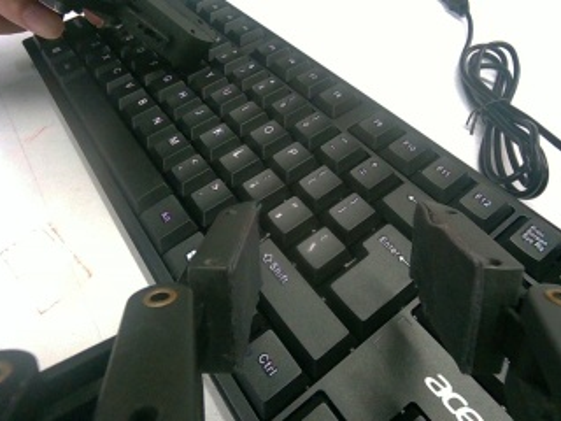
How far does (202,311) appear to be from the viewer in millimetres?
72

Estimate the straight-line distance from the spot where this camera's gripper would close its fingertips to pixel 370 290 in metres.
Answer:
0.028

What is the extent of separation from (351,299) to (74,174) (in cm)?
15.7

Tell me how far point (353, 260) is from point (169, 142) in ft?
0.332

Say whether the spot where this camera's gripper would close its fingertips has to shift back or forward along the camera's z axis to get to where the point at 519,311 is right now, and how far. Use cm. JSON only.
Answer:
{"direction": "back", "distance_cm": 4.7}

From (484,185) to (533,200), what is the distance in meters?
0.040

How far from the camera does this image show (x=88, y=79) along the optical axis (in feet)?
0.724

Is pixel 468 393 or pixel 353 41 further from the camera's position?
pixel 353 41

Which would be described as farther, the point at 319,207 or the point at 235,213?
the point at 319,207

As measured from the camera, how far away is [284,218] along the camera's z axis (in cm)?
14.5

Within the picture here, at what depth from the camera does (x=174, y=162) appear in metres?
0.174

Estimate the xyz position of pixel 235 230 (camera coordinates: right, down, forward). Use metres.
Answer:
(-0.010, 0.005, 0.087)

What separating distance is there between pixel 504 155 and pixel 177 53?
17.7 centimetres

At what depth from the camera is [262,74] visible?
20.3 centimetres

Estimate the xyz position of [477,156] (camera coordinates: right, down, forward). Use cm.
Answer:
(9.8, -2.7, 18.3)

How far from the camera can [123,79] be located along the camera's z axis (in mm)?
214

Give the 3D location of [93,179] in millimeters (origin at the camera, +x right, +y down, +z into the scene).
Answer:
(-94, -16, 197)

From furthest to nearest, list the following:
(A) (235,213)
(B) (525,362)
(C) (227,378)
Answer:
(C) (227,378), (A) (235,213), (B) (525,362)

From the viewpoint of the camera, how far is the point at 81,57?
0.239 metres

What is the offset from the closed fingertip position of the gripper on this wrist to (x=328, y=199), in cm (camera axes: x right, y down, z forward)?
(0.4, -1.1, 3.8)

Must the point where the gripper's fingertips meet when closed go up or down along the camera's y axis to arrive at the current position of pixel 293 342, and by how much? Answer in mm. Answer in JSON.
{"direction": "down", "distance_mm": 36}

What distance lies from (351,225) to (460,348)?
0.233 feet

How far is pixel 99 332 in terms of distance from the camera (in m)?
0.148

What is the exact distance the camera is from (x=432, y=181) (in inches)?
5.78

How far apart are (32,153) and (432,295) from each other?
0.218 meters

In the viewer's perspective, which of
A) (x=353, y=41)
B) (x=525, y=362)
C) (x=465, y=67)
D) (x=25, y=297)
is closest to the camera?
(x=525, y=362)

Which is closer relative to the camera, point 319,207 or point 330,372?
point 330,372
